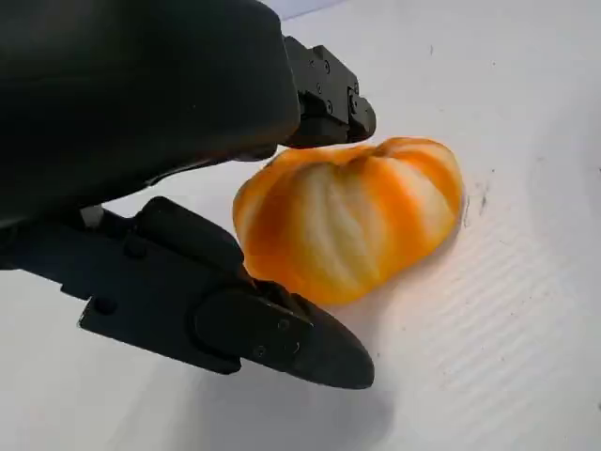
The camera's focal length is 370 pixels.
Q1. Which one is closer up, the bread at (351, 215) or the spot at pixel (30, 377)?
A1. the bread at (351, 215)

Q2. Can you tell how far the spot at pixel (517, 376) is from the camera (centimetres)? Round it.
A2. approximately 12 centimetres

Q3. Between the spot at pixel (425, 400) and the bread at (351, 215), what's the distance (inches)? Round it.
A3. approximately 3 inches

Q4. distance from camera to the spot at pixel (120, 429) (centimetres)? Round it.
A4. approximately 17 centimetres

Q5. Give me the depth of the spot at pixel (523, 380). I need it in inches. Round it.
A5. approximately 5 inches

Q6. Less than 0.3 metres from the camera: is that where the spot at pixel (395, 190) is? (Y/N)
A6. Y

